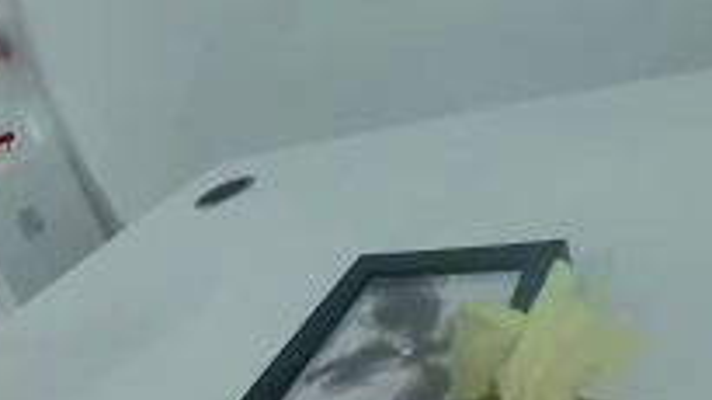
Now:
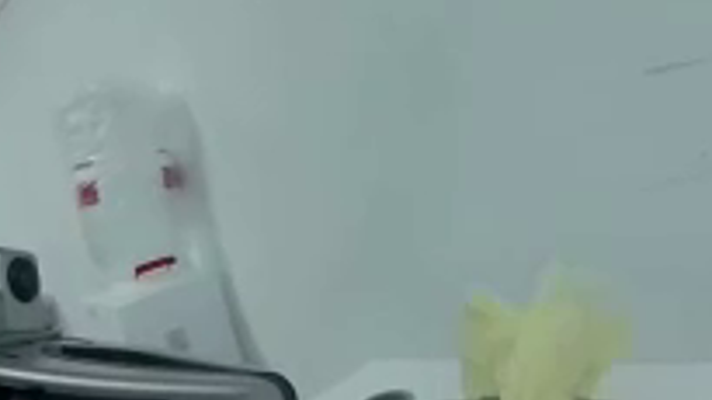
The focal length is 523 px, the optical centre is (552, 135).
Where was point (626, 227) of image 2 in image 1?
[470, 3]
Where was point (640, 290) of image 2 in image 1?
[490, 68]
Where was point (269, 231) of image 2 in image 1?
[105, 81]
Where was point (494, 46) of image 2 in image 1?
out of view
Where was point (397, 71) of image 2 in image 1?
out of view
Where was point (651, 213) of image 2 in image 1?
out of view
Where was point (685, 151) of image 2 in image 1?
out of view
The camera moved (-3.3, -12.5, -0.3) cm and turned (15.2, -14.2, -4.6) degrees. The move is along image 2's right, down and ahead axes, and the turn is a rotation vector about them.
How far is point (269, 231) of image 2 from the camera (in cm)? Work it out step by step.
In image 1: (105, 81)
Lens distortion: too large to triangulate
Depth by eye ≈ 107.5 cm
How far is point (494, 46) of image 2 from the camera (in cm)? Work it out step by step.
In image 1: out of view, so can't triangulate
Depth by eye ≈ 80.9 cm
